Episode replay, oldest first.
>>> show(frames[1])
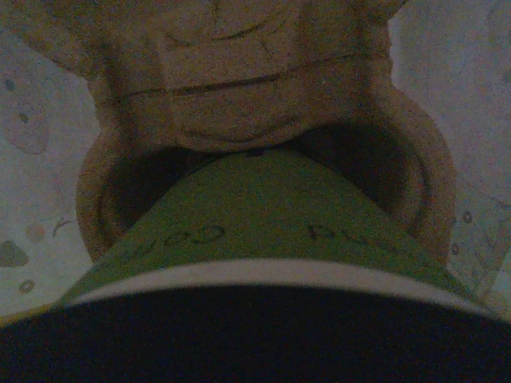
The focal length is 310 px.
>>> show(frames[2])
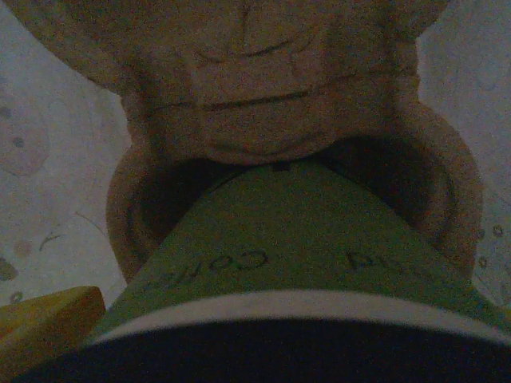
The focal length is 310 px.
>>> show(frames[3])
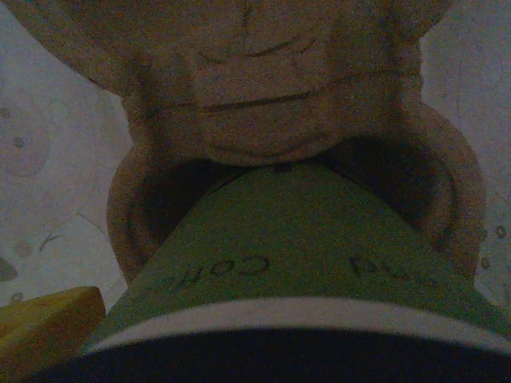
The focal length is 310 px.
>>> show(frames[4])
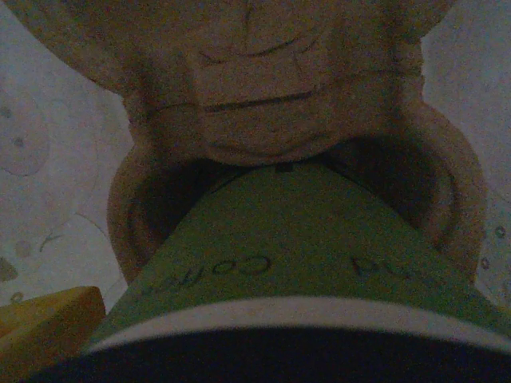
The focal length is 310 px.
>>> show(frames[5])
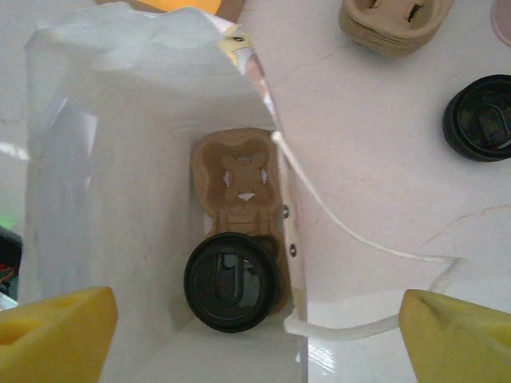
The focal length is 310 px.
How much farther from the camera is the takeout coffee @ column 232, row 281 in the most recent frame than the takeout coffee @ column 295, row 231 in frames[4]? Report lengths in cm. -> 21.6
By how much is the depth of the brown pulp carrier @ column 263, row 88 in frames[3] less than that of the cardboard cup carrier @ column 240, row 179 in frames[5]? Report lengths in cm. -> 32.5
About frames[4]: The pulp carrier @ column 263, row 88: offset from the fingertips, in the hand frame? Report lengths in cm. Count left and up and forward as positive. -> [-0.1, 6.0, 1.4]
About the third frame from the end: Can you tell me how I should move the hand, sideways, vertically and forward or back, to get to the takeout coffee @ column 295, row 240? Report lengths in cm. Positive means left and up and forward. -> [-0.6, 3.8, -2.1]
